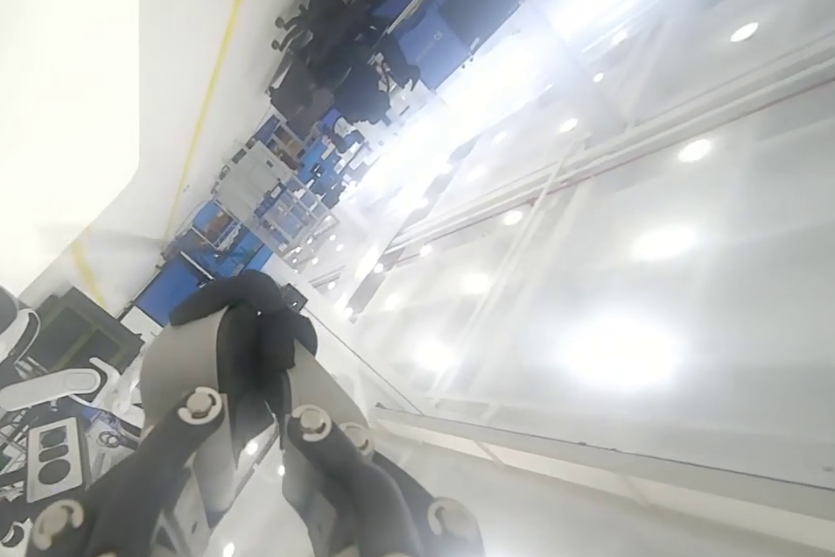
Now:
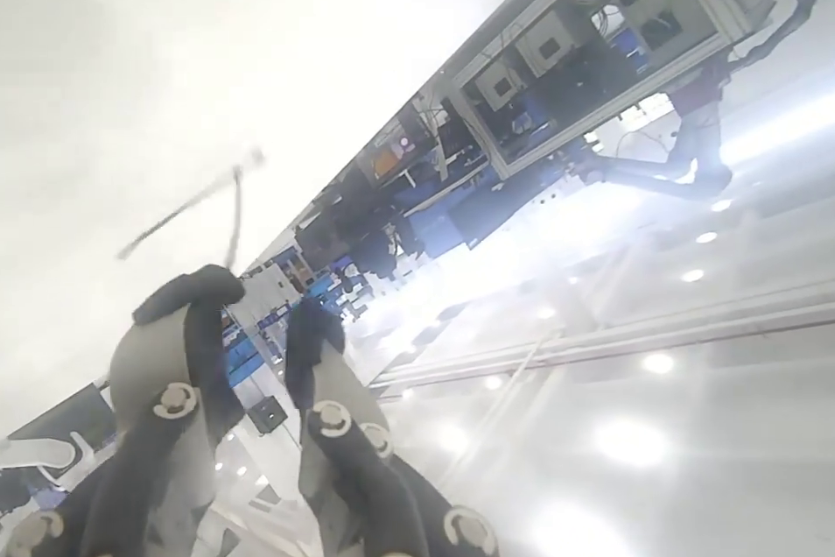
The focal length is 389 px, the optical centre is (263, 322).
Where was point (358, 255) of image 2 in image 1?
[345, 103]
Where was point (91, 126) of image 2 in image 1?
out of view
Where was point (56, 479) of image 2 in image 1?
[89, 402]
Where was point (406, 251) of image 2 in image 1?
[399, 83]
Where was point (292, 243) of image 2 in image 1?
[271, 111]
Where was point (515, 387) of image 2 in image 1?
[537, 216]
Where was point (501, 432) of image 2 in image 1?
[526, 265]
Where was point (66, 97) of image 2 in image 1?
out of view
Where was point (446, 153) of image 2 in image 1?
out of view
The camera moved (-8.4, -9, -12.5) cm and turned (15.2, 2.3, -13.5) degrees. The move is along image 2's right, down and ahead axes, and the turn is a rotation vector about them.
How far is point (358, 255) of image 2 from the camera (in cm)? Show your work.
Same point in image 1: (345, 103)
Lens distortion: small
With the camera's turn undone = (345, 103) rotated by (-15.2, -2.3, 13.5) degrees = (354, 244)
Parallax in y = 244 - 255 = -11 px
Pixels from centre = 244 - 322 = -78 px
Depth = (focal length * move down - pixels from centre * move ahead) / parallax = (389 * (-9) - (-78) * (-12.5)) / (-11) = (-3501 - 975) / (-11) = -4476 / (-11) = 406.9 cm
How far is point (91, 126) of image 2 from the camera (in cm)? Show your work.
Same point in image 1: out of view, so can't triangulate
Depth ~ 11.0 cm
